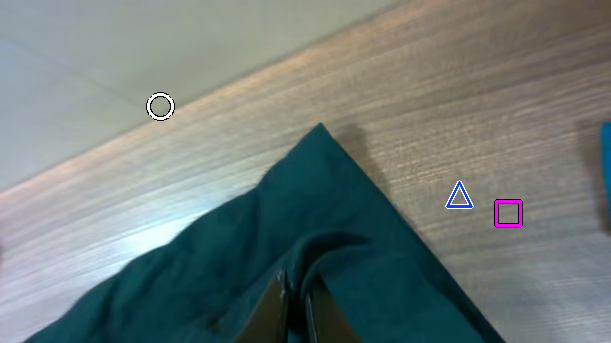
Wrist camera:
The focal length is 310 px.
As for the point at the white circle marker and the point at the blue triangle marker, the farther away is the point at the white circle marker.
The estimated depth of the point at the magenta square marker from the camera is 0.23 m.
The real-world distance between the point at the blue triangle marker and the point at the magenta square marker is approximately 0.04 m.
